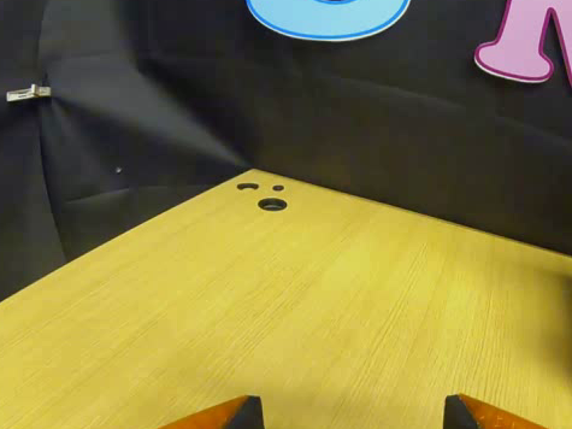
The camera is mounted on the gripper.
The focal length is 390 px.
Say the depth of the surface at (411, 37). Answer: About 514 mm
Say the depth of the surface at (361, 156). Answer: About 674 mm
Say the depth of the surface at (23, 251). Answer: About 727 mm
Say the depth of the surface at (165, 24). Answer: About 683 mm
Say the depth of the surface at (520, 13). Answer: About 411 mm
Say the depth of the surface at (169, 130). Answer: About 791 mm
